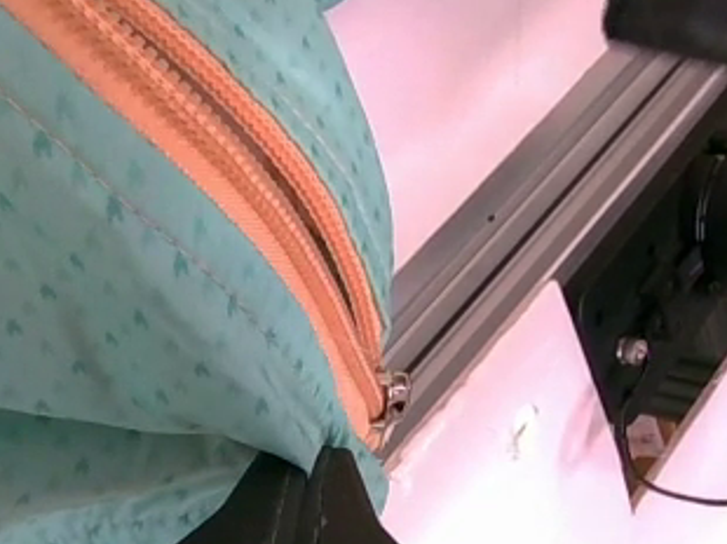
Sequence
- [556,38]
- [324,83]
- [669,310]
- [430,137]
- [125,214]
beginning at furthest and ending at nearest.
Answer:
[669,310] > [556,38] > [430,137] > [324,83] > [125,214]

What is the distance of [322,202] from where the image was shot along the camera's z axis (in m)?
0.14

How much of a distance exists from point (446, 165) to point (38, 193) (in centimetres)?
18.8

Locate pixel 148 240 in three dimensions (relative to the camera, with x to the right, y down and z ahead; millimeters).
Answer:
(-28, -4, 118)

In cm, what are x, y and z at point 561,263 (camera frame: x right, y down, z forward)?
(7.0, -0.2, 32.9)

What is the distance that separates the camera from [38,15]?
120mm

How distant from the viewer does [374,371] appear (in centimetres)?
14.7

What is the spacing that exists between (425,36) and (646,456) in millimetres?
208

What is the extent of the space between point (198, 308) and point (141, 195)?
0.02 meters

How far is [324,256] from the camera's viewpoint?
0.448ft

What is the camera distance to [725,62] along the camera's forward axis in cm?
10.9

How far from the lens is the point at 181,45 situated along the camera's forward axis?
129mm

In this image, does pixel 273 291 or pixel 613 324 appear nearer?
pixel 273 291

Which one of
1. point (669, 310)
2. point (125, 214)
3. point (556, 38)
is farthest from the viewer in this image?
point (669, 310)

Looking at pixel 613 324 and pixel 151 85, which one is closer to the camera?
pixel 151 85

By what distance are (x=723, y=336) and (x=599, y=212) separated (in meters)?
0.12

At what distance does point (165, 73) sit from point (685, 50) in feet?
0.21

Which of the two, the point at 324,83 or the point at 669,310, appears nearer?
the point at 324,83

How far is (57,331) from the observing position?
130 mm

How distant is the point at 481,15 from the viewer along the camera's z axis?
0.973ft

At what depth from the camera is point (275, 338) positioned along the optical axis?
0.410 ft

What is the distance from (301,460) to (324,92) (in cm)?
5.7

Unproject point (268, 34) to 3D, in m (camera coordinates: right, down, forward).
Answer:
(-0.014, -0.036, 0.142)
